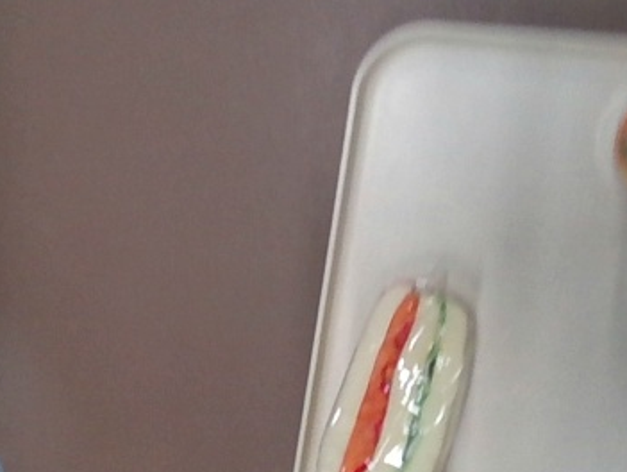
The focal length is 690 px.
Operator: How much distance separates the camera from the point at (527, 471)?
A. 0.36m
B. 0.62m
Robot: A. 0.36m
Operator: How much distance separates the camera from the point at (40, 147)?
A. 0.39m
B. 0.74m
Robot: A. 0.39m
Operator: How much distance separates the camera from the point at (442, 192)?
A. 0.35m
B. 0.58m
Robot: A. 0.35m
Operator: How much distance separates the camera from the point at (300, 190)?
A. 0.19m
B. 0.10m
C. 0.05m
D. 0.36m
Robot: D. 0.36m
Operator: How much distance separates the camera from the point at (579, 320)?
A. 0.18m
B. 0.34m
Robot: B. 0.34m
